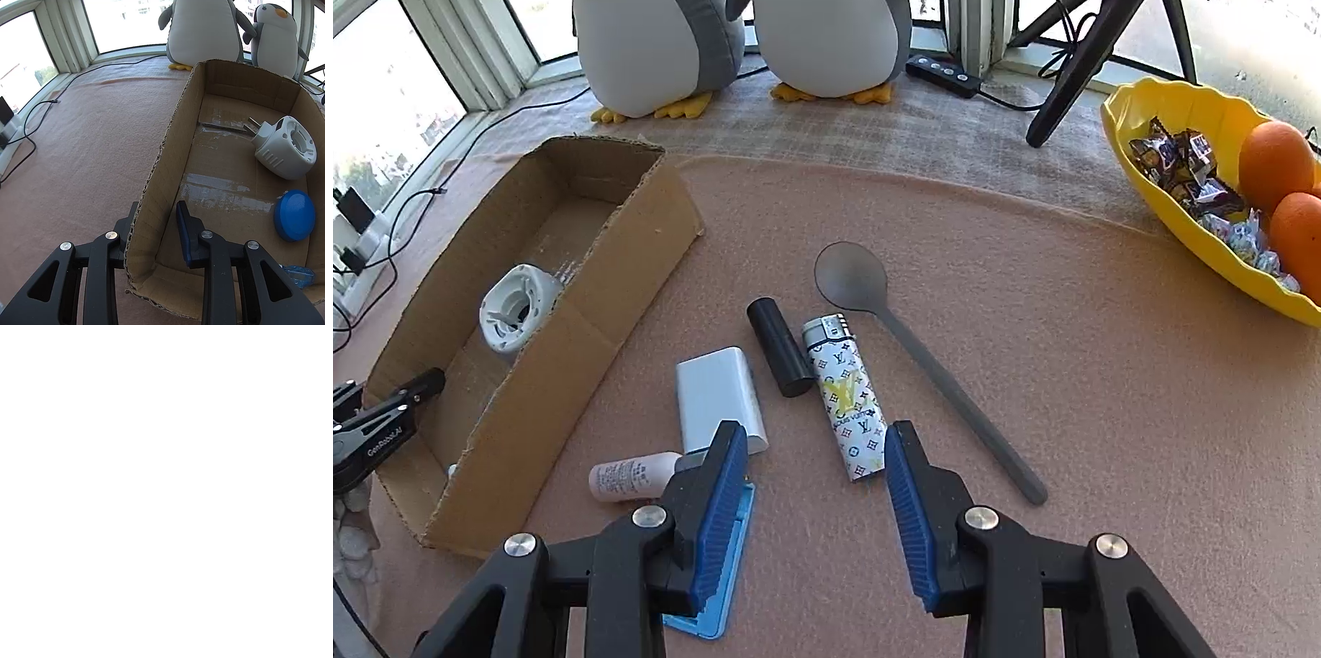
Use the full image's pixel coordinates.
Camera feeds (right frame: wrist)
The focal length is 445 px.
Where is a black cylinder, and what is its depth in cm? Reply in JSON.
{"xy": [781, 348], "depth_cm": 21.1}
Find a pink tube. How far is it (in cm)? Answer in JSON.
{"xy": [633, 478], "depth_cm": 17.7}
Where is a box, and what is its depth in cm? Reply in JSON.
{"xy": [574, 344], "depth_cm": 20.4}
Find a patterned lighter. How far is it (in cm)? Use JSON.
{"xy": [846, 398], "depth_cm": 19.6}
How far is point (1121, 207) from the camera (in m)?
0.237
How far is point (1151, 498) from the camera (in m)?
0.150
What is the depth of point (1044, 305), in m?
0.211
